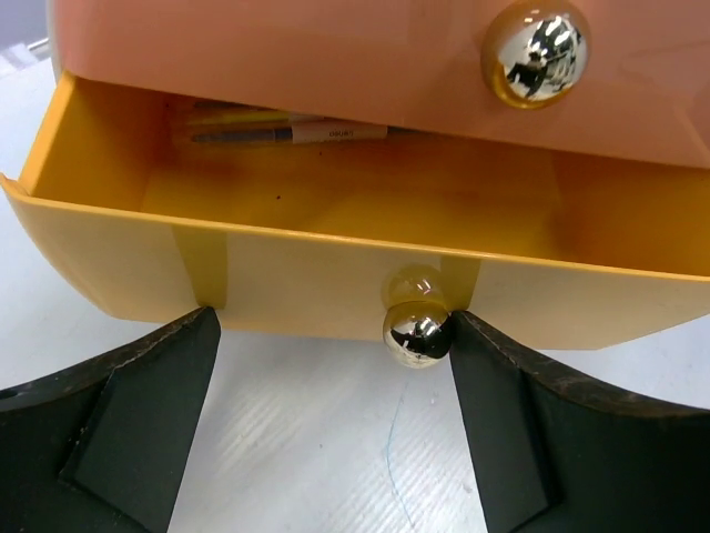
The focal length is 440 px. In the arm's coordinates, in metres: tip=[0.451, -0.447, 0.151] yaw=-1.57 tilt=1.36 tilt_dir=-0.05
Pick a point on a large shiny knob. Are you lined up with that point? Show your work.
Large shiny knob: pixel (417, 330)
Where the gripper would land if lowered straight down: (331, 319)
Gap right in the picture ≈ 0.023 m
Gap up in the picture ≈ -0.009 m
Picture right, in the arm's axes = (cos(yaw), sin(yaw)) = (cos(-1.57), sin(-1.57)) = (0.001, -1.000)
Picture up, in the arm's axes = (-sin(yaw), cos(yaw)) = (1.000, 0.001)
Move = gap right × picture right + gap up × picture up = 0.023 × (0.001, -1.000) + (-0.009) × (1.000, 0.001) = (-0.009, -0.023) m
Goal = tip + move = (0.451, -0.447) + (-0.009, -0.023) = (0.442, -0.470) m
Length of the move = √((-0.009)² + (-0.023)²) = 0.025 m
Lined up (within 0.02 m)? 0.025 ≥ 0.02, so no
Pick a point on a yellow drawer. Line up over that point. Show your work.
Yellow drawer: pixel (570, 250)
Where the gripper would land if lowered straight down: (331, 319)
Gap right in the picture ≈ 0.122 m
Gap up in the picture ≈ 0.052 m
Picture right, in the arm's axes = (cos(yaw), sin(yaw)) = (cos(-1.57), sin(-1.57)) = (0.001, -1.000)
Picture up, in the arm's axes = (-sin(yaw), cos(yaw)) = (1.000, 0.001)
Move = gap right × picture right + gap up × picture up = 0.122 × (0.001, -1.000) + 0.052 × (1.000, 0.001) = (0.052, -0.122) m
Goal = tip + move = (0.451, -0.447) + (0.052, -0.122) = (0.503, -0.569) m
Length of the move = √(0.052² + (-0.122)²) = 0.133 m
Lined up to begin with (within 0.02 m)? 0.133 ≥ 0.02, so no
